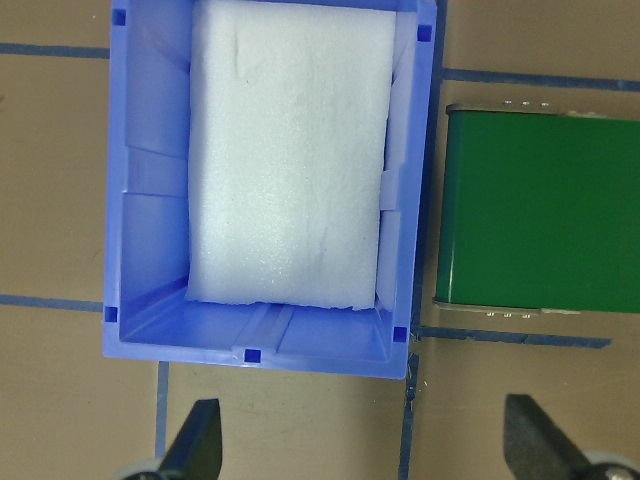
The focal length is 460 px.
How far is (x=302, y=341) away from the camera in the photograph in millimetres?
328

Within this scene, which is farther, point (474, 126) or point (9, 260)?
point (9, 260)

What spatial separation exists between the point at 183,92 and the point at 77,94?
120 millimetres

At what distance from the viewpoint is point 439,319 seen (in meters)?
0.43

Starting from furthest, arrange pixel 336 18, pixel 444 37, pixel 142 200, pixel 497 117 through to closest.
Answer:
pixel 444 37, pixel 336 18, pixel 497 117, pixel 142 200

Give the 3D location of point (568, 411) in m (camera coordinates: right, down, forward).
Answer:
(0.234, 0.161, 0.440)

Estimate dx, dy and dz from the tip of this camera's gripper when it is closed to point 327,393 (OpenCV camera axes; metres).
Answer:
(-0.008, 0.088, 0.284)

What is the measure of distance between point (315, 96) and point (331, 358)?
0.714ft

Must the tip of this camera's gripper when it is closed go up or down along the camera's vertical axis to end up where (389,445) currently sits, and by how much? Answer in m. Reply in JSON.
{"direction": "down", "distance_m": 0.139}

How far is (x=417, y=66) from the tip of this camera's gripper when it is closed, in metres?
0.21

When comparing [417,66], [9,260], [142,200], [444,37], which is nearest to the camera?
[417,66]

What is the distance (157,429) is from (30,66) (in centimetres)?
36.4

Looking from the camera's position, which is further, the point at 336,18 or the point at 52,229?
the point at 52,229

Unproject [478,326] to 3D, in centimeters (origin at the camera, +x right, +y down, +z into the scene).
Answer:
(14.6, 7.9, 43.4)

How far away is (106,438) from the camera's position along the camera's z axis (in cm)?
45.5

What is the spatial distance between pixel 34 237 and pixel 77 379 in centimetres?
14.3

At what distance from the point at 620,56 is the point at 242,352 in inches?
16.20

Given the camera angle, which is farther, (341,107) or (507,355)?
(507,355)

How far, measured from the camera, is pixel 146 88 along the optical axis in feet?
1.05

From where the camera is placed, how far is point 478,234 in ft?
1.16

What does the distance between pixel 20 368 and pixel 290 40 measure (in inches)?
15.84

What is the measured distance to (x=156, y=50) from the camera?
1.085 ft

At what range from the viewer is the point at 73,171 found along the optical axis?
17.10 inches

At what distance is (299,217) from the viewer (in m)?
0.40

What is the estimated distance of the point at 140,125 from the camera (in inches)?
12.41

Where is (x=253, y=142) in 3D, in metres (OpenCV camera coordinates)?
(-0.059, -0.084, 0.394)

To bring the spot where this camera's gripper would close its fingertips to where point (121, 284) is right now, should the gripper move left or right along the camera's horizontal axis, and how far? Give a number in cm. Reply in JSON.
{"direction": "left", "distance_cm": 14.4}
